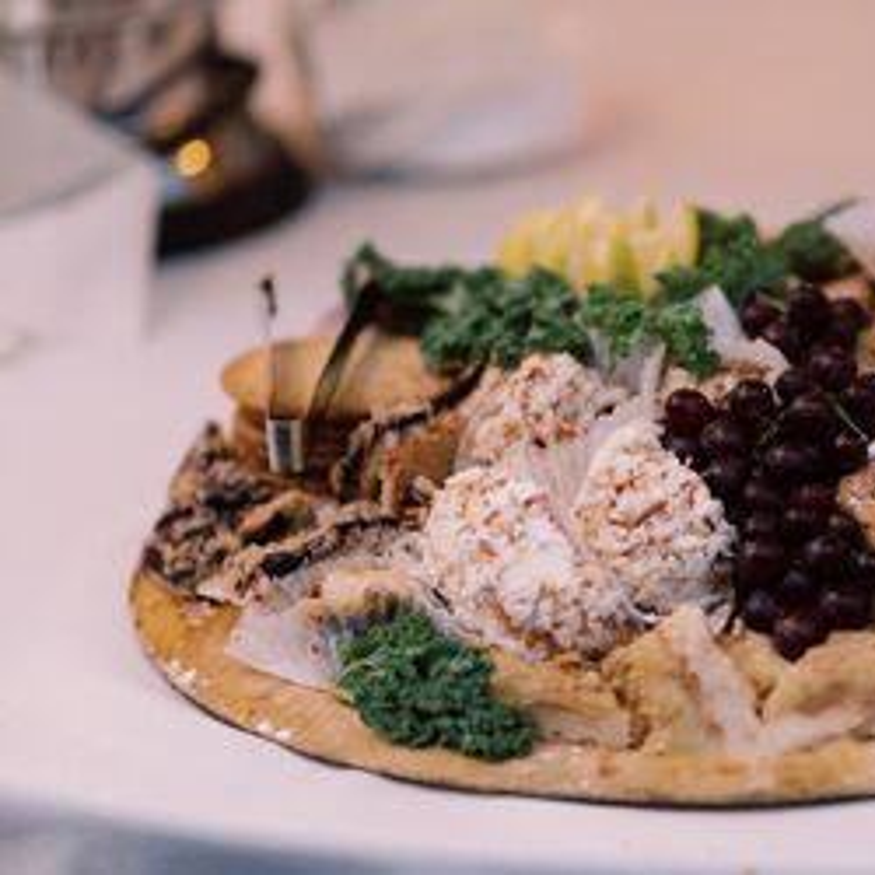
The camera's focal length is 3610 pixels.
* **grip width for the purple grape cluster at x=792, y=470:** 0.065 m.
* **3D dist the purple grape cluster at x=792, y=470 to the kale garnish at x=428, y=691:** 0.144 m.
